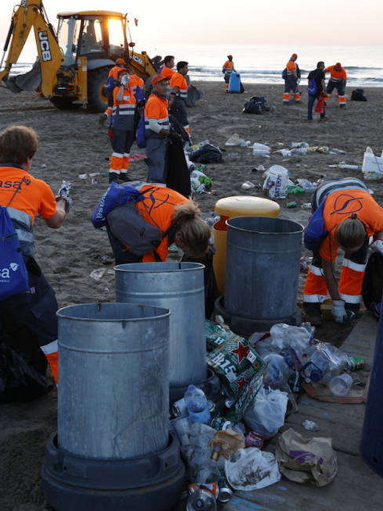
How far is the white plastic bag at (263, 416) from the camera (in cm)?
330.9
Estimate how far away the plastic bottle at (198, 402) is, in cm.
323.6
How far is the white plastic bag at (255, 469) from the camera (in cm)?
293.2
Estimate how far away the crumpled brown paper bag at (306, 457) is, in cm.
295.5
